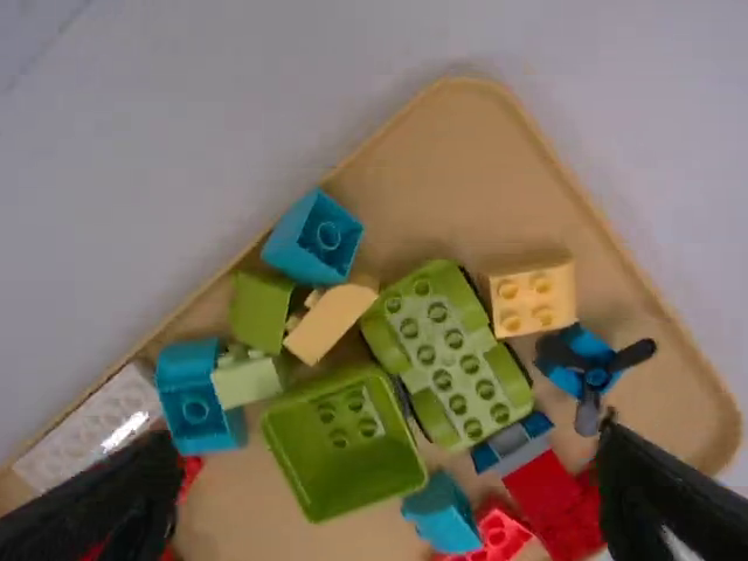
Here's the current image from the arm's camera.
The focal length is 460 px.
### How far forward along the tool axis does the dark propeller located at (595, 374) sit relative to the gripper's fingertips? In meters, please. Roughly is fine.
Approximately 0.11 meters

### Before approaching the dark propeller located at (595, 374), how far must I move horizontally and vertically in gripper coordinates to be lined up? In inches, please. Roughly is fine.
Right by 4 inches and down by 3 inches

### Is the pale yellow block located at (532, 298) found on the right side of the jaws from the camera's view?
Yep

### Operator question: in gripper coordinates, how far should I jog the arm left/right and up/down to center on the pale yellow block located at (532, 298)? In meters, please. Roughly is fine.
Right by 0.07 meters and down by 0.03 meters

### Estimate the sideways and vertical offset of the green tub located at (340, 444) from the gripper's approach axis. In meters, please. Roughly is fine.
Left by 0.02 meters and down by 0.10 meters

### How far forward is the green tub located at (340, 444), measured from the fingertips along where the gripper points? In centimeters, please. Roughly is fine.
Approximately 10 centimeters

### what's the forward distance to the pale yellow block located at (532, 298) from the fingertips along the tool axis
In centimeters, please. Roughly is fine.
Approximately 13 centimeters

